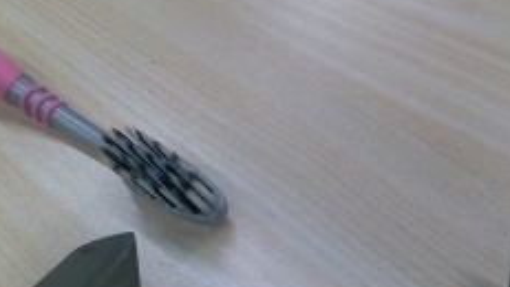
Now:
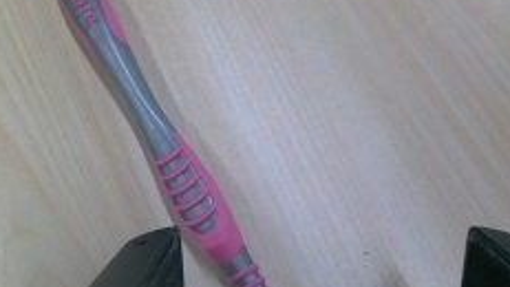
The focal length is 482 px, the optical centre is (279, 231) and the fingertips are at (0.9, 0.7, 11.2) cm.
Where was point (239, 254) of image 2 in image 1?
[18, 81]
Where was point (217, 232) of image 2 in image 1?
out of view
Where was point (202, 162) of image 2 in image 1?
out of view
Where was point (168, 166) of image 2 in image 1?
out of view
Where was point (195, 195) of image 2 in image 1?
out of view
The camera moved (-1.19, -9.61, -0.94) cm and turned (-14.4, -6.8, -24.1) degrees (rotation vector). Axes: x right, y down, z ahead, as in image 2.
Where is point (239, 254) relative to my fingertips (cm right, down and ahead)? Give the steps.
Same point in image 1: (18, 81)
Lens distortion: small
Without the rotation = (18, 81) rotated by (14.4, 6.8, 24.1) degrees = (171, -148)
Disparity in y = -148 − 254 = -402 px
Pixels from centre = -148 − 231 = -379 px
Depth = (focal length × move down − pixels from centre × move ahead) / disparity = (482 × (-9.61) − (-379) × (-0.94)) / (-402) = (-4632.02 − 356.26) / (-402) = -4988.28 / (-402) = 12.4 cm
Right of the camera = (x − centre x) × depth / focal length = (239 − 279) × 12.4 / 482 = -1.0 cm
Down from the camera = (y − centre y) × depth / focal length = (254 − 231) × 12.4 / 482 = 0.6 cm
Offset = (right, down, depth) − fingertips = (-1.0, 0.6, 12.4) − (0.9, 0.7, 11.2) = (-1.9, -0.1, 1.2) cm
Between the fingers? maybe
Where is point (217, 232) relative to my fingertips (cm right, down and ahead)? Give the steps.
Same point in image 1: out of view, so can't triangulate
Estimated depth ≈ 12.5 cm
Right of the camera = (x − centre x) × depth / focal length = (217 − 279) × 12.5 / 482 = -1.6 cm
Down from the camera = (y − centre y) × depth / focal length = (232 − 231) × 12.5 / 482 = 0.0 cm
Offset = (right, down, depth) − fingertips = (-1.6, 0.0, 12.5) − (0.9, 0.7, 11.2) = (-2.5, -0.7, 1.3) cm
Between the fingers? maybe
